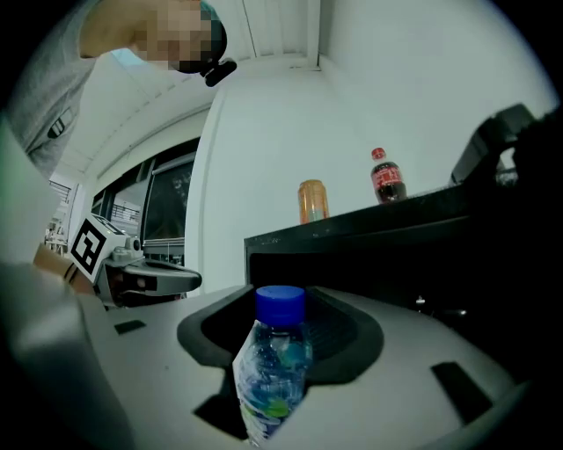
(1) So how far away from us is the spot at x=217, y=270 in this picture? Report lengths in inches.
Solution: Close to 22.5 in.
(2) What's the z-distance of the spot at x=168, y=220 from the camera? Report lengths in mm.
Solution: I'd estimate 980 mm.
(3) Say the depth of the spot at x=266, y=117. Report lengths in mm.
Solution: Maybe 735 mm.
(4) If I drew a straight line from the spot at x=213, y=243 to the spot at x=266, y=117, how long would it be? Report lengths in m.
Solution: Close to 0.837 m.
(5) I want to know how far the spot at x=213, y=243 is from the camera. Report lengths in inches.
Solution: 23.7 in.
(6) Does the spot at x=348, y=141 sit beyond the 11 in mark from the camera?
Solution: Yes.
